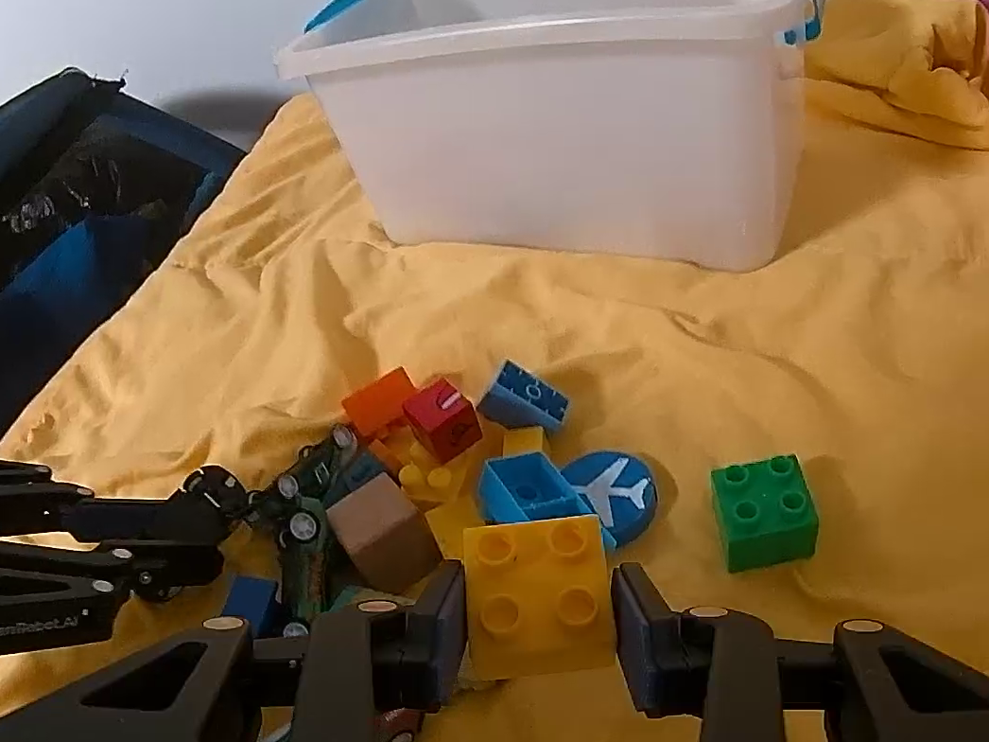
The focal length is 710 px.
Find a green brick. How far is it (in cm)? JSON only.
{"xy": [763, 512], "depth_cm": 22.2}
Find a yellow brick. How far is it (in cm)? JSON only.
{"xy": [538, 597], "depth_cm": 13.2}
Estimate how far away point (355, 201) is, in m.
0.48
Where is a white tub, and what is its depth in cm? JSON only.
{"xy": [576, 99], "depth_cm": 29.3}
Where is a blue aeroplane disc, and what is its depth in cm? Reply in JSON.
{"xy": [617, 492], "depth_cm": 25.4}
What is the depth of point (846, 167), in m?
0.38
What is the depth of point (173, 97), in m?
1.00
